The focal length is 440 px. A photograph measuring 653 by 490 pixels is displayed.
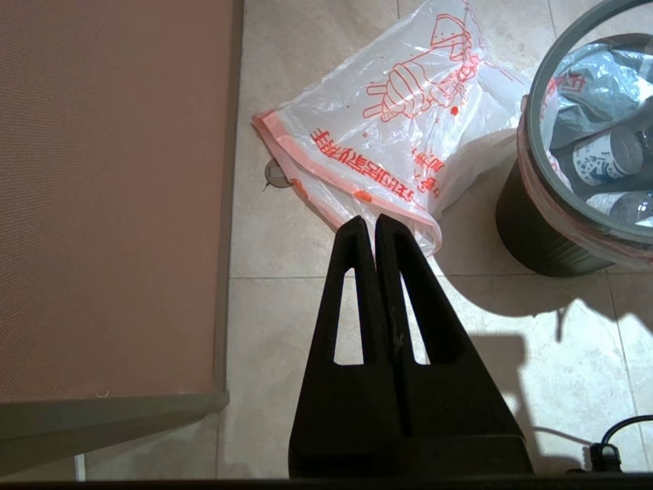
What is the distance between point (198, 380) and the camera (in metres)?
0.516

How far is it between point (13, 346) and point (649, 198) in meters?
0.567

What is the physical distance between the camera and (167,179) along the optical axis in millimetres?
442

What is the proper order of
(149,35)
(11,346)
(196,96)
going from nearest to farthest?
(11,346) → (149,35) → (196,96)

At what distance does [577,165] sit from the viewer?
1.647 ft

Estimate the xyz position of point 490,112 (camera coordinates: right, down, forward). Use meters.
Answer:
(0.274, -0.221, 0.734)

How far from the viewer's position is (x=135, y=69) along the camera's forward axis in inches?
14.83

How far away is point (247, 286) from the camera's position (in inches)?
26.48

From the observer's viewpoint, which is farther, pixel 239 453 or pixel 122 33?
pixel 239 453

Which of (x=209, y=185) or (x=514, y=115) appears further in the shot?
(x=514, y=115)

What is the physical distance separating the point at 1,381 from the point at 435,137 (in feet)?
2.172

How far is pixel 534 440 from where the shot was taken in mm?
627

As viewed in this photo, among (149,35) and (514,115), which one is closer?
(149,35)

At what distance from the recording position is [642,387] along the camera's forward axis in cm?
64.6

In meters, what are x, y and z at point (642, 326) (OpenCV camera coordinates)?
(0.493, 0.127, 0.675)

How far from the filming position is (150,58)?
1.344ft

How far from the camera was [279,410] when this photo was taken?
2.055ft

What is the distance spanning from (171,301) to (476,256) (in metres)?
0.478

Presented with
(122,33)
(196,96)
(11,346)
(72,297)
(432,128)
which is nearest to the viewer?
(11,346)

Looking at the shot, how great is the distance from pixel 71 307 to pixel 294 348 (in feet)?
1.304

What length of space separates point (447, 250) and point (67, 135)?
0.565 m

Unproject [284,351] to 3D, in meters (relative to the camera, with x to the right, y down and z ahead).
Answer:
(-0.060, 0.155, 0.645)

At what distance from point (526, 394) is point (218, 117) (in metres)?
0.609
